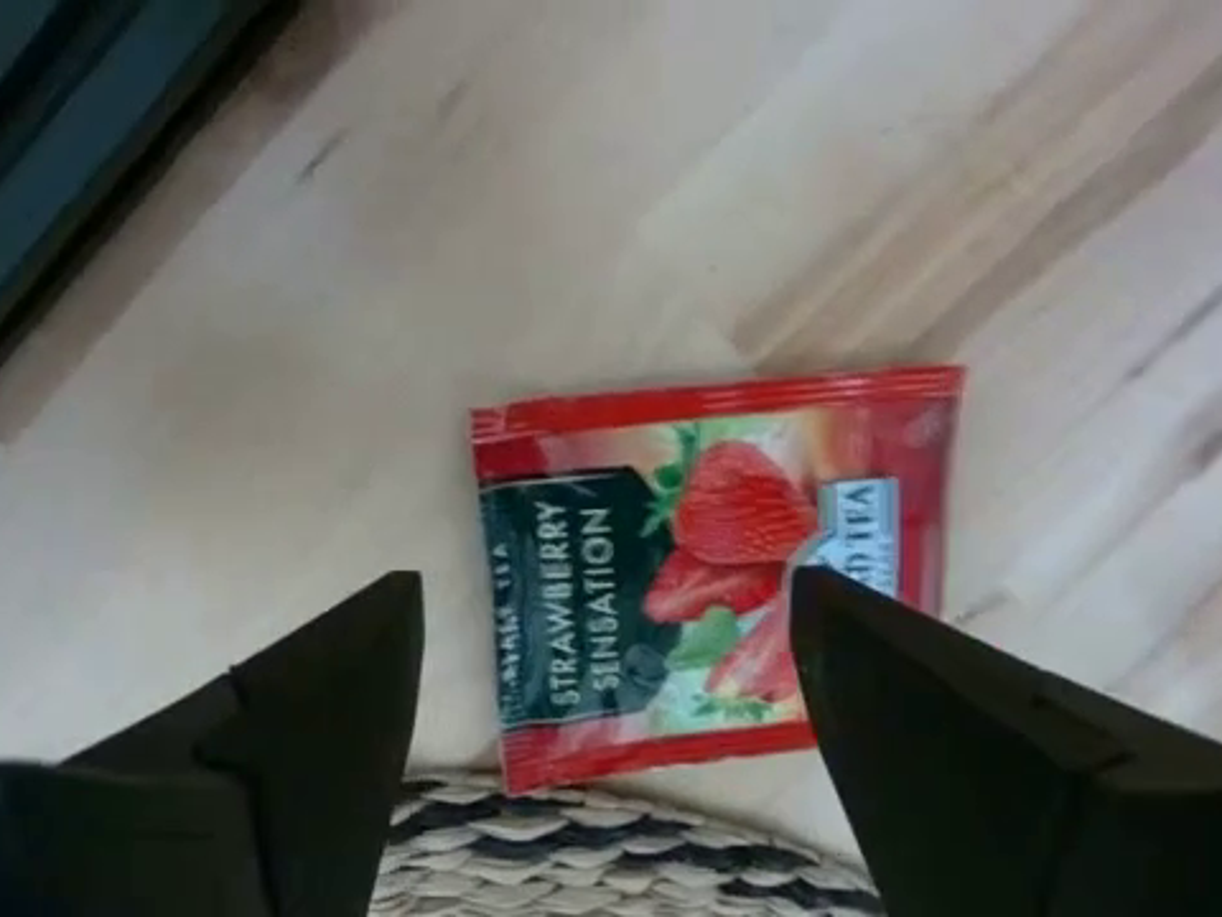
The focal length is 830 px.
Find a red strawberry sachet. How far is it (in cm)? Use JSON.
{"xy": [670, 492], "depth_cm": 12.5}
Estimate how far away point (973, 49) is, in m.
0.113
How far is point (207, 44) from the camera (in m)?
0.094
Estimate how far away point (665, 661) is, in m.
0.133
